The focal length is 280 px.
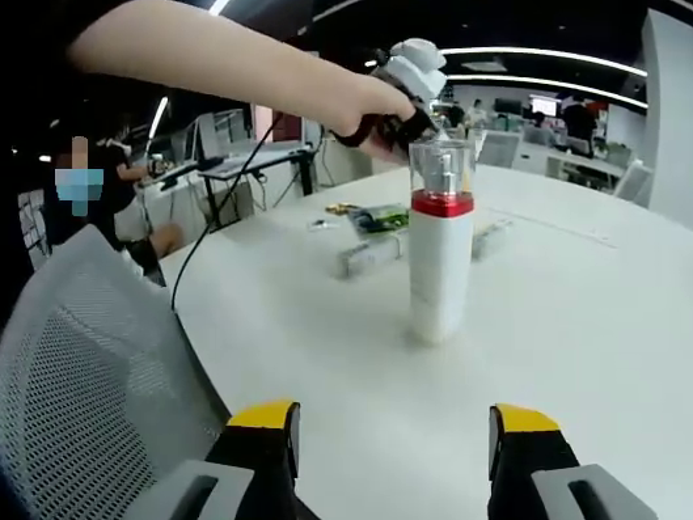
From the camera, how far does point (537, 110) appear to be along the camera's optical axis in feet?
11.736

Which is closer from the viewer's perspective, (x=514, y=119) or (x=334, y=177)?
(x=334, y=177)

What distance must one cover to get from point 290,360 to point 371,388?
3.15 inches

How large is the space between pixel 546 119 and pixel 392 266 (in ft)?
17.521

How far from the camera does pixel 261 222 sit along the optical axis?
61.1cm

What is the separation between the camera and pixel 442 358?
0.706 feet

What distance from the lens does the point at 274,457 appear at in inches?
2.59

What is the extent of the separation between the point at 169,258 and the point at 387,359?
519 mm

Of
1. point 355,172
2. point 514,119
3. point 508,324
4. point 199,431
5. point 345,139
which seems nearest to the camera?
point 199,431

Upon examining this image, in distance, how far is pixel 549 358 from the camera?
18.6 centimetres

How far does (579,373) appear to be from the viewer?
160 mm

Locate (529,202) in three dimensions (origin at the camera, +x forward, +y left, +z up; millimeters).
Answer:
(571, -451, 153)

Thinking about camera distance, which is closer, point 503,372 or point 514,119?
point 503,372

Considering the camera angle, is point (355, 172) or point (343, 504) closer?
point (343, 504)

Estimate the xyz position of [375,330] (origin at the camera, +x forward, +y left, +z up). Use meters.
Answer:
(0.259, -0.027, -0.068)

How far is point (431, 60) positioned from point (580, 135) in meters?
4.241

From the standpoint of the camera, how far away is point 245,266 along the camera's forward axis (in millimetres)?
420

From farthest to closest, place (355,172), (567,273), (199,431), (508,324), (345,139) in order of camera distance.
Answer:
(355,172) → (567,273) → (345,139) → (508,324) → (199,431)

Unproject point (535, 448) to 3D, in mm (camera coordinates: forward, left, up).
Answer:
(51, -52, -54)

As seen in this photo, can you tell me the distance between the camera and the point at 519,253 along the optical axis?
0.354 metres

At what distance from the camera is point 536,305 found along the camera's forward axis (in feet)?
0.817

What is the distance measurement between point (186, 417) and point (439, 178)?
286 millimetres

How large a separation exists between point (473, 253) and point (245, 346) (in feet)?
1.016
